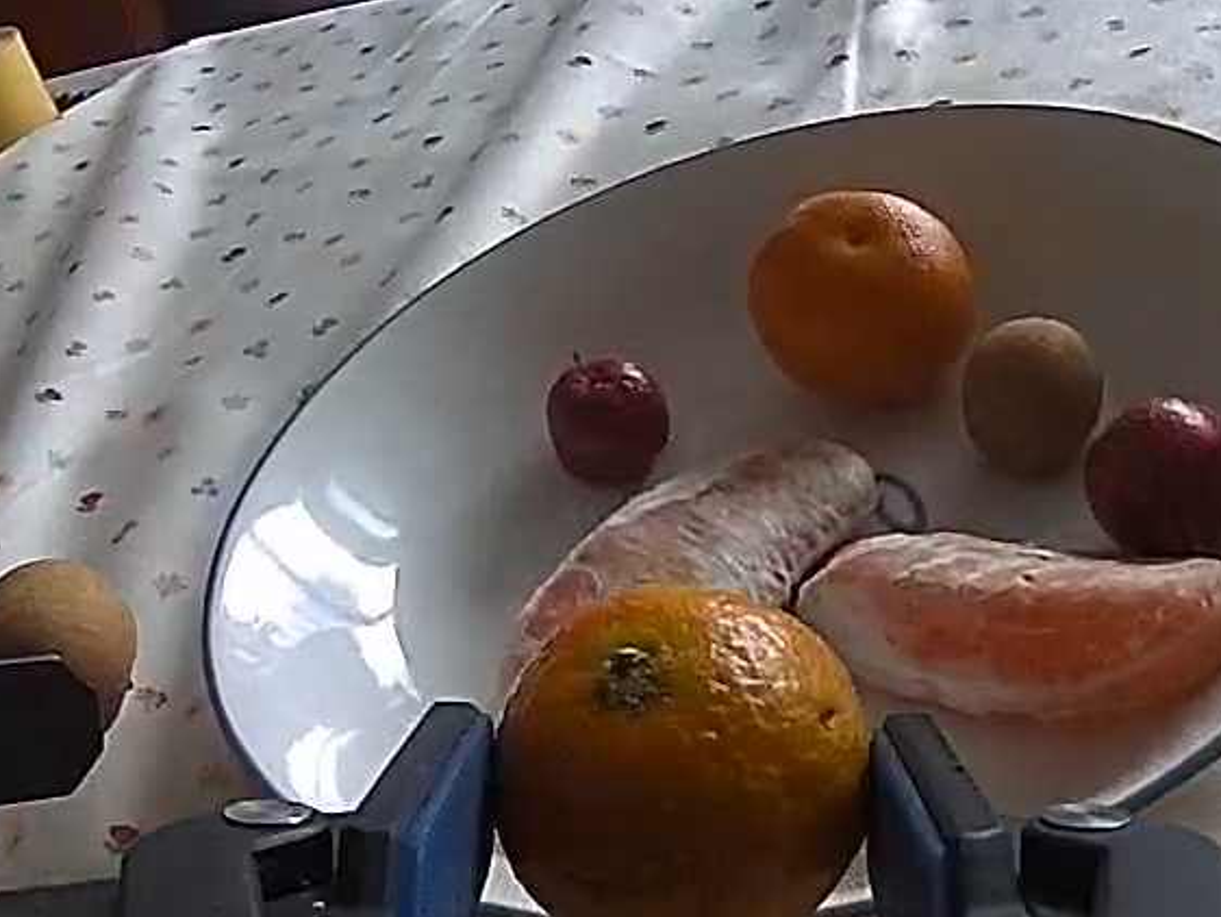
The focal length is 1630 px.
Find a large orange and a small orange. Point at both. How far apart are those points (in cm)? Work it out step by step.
Large orange: at (685, 748), depth ≈ 12.6 cm
Small orange: at (865, 307), depth ≈ 29.9 cm
Offset in the image plane ≈ 5.2 cm
Depth offset = 29.9 - 12.6 = 17.3 cm
Total distance = √(offset in the image plane² + depth offset²) = √(5.2² + 17.3²) = 18.1 cm
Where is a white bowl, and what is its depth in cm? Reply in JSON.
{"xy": [383, 553], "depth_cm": 30.2}
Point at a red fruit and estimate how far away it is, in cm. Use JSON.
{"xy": [1167, 463], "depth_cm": 25.0}
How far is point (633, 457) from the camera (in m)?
0.319
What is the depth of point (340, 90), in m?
0.589
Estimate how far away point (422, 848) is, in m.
0.105
